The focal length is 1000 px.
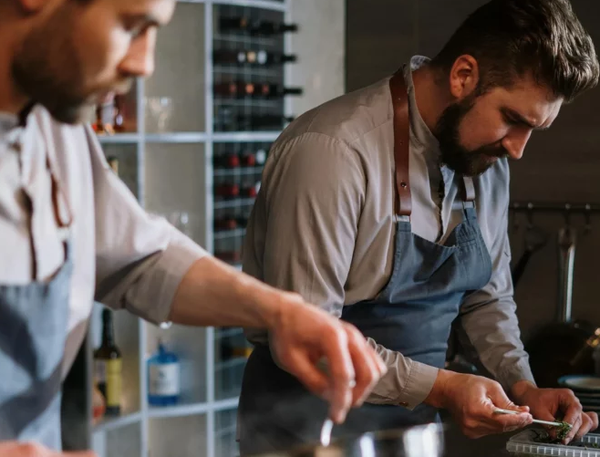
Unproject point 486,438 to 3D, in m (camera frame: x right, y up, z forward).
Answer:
(0.62, -0.69, 3.30)

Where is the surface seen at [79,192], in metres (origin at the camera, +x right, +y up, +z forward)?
(-0.30, 0.05, 1.35)

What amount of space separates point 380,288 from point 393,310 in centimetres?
6

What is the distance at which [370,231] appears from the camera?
2.03 metres

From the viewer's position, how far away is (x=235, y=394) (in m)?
4.02

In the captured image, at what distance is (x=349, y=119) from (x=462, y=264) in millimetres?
447

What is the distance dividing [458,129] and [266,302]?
0.98m

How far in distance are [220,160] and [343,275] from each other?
6.57 ft

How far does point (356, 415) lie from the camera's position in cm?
212

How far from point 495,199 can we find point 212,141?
1.65 metres

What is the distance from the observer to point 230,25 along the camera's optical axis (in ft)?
12.9

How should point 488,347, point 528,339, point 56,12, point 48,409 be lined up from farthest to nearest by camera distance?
1. point 528,339
2. point 488,347
3. point 48,409
4. point 56,12

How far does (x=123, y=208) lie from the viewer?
1380 mm

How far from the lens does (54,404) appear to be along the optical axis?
1.30 m

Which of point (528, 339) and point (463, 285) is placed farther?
point (528, 339)

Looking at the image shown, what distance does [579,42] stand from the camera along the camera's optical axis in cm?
202

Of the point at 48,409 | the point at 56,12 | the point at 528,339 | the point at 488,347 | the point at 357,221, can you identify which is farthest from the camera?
the point at 528,339

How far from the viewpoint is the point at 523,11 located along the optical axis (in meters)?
2.04

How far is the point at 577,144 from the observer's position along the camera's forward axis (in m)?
3.84

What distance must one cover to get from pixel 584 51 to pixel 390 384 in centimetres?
79

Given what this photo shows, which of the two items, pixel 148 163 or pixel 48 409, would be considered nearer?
pixel 48 409

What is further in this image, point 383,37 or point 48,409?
point 383,37

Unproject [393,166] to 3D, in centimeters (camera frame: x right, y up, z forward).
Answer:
(20, 13, 210)
